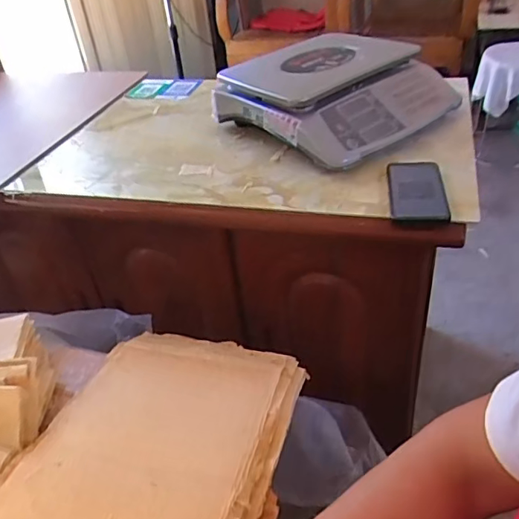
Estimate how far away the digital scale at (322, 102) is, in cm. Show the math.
Edge pixels: (215, 119), (418, 46)
Real span across the line of sight ≈ 39.7 cm
Apparent span = √((418 − 215)² + (119 − 46)²) = 216 px
Focal length ≈ 520 px
Distance = focal length × real span / apparent span = 520 × 39.7 / 216 = 95.6 cm
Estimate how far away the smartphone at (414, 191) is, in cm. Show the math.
Edge pixels: (388, 191), (445, 191)
Real span across the line of sight ≈ 8.4 cm
Apparent span = 445 − 388 = 57 px
Distance = focal length × real span / apparent span = 520 × 8.4 / 57 = 76.6 cm
